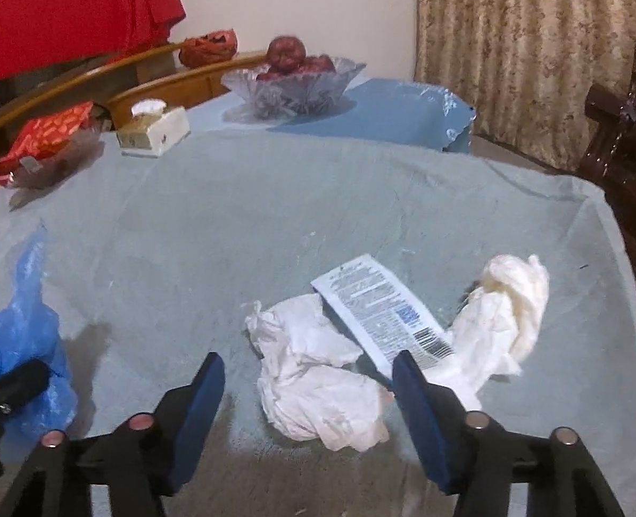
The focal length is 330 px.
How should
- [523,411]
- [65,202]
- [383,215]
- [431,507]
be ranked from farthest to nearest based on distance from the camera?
[65,202] > [383,215] > [523,411] > [431,507]

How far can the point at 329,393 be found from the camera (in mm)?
115

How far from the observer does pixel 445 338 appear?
0.520ft

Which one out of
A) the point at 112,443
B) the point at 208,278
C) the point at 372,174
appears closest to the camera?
the point at 112,443

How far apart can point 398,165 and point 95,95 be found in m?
1.460

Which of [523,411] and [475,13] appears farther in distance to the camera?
[475,13]

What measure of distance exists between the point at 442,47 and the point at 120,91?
200.5 centimetres

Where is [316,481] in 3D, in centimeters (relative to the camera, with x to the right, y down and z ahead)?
(0.0, 9.9, 12.1)

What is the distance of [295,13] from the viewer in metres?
1.455

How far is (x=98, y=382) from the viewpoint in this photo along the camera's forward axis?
16.3 cm

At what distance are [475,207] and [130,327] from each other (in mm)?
294

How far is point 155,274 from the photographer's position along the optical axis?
0.786 ft

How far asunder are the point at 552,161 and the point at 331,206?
77.71 inches

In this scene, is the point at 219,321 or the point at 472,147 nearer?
the point at 219,321

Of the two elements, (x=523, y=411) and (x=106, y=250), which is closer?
(x=523, y=411)

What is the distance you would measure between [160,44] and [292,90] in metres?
0.929

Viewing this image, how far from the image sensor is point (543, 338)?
16.4cm

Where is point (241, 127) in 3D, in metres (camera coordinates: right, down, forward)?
(-0.128, -0.224, 0.517)

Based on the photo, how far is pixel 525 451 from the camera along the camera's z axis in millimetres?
61

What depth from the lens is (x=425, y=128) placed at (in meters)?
0.537

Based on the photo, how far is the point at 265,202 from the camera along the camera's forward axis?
307mm

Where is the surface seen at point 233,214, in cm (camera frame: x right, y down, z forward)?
(-7.8, -4.1, 29.5)

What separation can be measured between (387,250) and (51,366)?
0.230 metres
